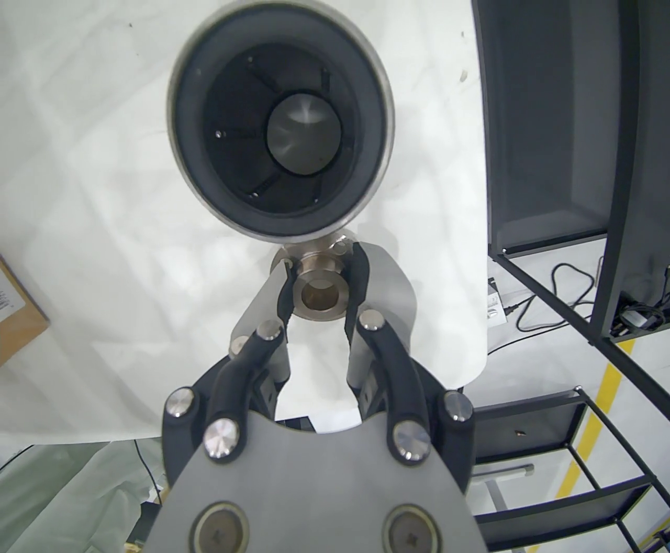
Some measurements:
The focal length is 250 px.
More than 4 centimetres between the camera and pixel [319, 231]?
Yes

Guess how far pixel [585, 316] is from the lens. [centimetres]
85.8

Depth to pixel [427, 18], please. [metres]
0.092

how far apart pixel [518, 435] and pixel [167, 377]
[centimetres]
150.8

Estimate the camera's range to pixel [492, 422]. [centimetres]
105.2

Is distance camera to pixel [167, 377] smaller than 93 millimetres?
No

